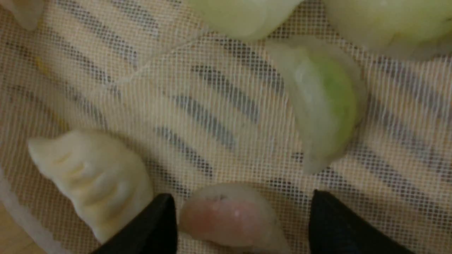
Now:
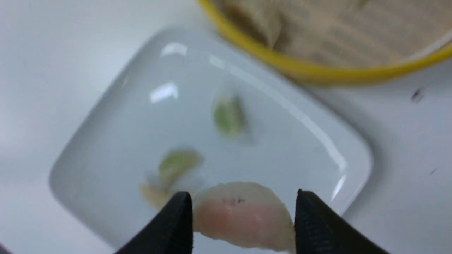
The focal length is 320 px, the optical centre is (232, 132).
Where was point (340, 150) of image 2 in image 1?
out of view
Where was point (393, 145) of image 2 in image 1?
out of view
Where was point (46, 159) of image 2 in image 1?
out of view
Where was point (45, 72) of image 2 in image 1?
out of view
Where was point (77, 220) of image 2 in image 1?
out of view
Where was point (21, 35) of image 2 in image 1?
out of view
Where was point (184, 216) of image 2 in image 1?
on the gripper
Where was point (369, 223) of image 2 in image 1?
out of view
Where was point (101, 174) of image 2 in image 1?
out of view
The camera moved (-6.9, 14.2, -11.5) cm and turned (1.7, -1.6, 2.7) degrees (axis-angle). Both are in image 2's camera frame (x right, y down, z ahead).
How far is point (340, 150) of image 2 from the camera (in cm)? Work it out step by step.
In image 1: out of view, so can't triangulate
Estimated depth ≈ 26.9 cm
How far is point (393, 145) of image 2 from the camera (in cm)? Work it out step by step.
In image 1: out of view, so can't triangulate
Estimated depth ≈ 27.0 cm
